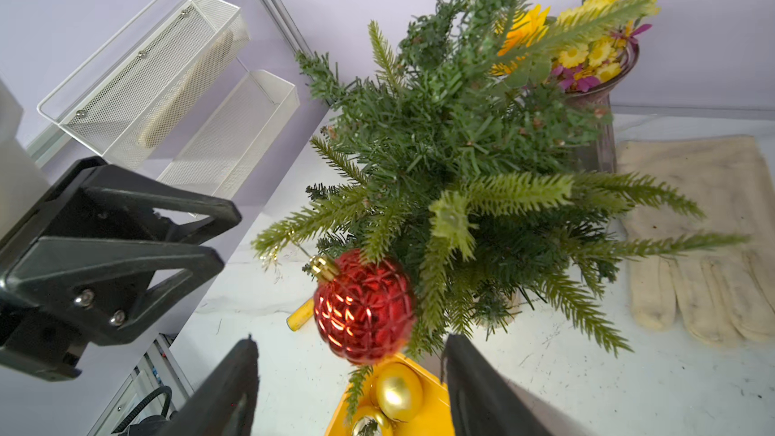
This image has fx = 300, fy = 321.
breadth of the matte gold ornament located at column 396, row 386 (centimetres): 5.9
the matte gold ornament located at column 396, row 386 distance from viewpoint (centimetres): 36.9
